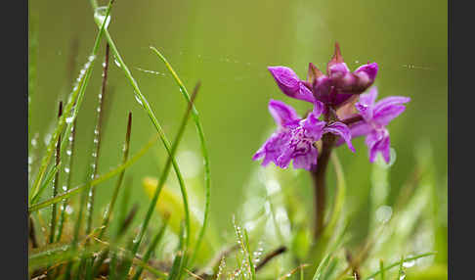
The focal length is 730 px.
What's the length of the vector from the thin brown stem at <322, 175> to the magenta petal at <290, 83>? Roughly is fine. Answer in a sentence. They're about 0.03 metres apart.
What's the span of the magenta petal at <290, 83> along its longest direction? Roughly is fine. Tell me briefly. Approximately 0.01 metres.
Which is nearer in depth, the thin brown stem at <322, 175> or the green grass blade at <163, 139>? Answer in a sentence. The green grass blade sits closer.
